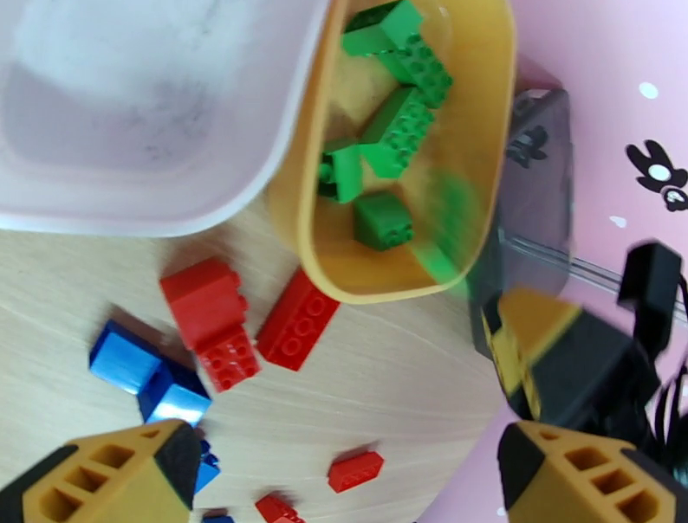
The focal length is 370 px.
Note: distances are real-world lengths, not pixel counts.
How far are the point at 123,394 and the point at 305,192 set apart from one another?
0.576ft

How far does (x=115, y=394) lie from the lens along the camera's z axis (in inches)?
7.39

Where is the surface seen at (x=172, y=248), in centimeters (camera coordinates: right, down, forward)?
(-9.8, -0.7, 19.0)

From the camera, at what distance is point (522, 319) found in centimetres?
15.1

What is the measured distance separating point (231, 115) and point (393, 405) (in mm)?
336

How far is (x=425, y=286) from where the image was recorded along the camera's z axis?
0.23 m

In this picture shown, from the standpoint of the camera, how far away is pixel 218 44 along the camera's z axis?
0.16 meters

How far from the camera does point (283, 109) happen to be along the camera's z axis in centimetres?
13.9

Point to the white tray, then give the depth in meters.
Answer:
[126,206], 0.125 meters

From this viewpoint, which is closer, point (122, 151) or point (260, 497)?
point (122, 151)

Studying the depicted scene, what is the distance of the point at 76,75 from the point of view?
0.12 meters

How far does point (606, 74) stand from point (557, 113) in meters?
0.08

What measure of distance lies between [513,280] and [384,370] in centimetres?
15.7

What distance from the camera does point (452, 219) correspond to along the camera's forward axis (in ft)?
0.91

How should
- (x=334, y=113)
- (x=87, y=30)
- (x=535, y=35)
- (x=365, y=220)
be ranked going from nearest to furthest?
(x=87, y=30), (x=334, y=113), (x=365, y=220), (x=535, y=35)

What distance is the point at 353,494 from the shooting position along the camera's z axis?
16.15 inches

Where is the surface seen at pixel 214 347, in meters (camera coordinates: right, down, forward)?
(-0.070, 0.046, 0.183)

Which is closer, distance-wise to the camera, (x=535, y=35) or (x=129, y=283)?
(x=129, y=283)
